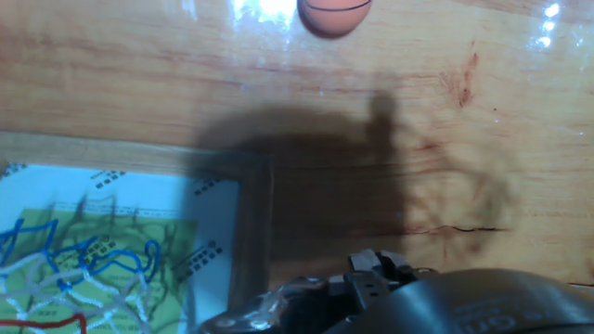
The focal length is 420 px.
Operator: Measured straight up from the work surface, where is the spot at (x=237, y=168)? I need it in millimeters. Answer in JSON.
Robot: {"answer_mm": 19}
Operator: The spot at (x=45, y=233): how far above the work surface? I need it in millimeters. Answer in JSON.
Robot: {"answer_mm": 81}
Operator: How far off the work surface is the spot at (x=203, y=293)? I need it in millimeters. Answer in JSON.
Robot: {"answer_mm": 111}
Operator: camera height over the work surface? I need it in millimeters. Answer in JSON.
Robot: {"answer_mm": 400}
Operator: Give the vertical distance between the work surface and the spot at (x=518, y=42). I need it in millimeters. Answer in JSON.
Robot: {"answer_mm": 0}
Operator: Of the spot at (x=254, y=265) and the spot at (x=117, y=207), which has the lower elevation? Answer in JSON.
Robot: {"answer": "spot at (x=117, y=207)"}
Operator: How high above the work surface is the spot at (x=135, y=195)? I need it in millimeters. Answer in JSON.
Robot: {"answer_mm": 47}
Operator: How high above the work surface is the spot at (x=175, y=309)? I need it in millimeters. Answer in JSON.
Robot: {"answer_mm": 122}
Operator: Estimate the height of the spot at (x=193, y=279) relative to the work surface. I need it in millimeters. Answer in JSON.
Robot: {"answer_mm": 104}
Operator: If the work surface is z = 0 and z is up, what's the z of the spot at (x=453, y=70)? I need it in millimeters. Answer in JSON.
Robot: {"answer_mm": 0}
